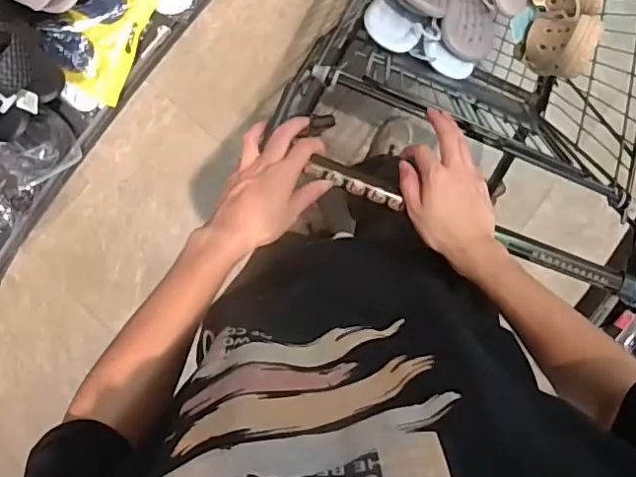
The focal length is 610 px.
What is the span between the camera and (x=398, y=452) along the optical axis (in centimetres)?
30.2

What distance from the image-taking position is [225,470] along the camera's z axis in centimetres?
30.3

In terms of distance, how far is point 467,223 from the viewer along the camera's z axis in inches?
24.29

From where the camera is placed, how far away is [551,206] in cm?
160.7

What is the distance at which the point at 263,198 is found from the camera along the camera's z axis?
2.003 feet

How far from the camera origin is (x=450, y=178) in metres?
0.638

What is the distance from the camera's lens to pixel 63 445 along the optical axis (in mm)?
415

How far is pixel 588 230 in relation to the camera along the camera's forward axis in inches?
63.37
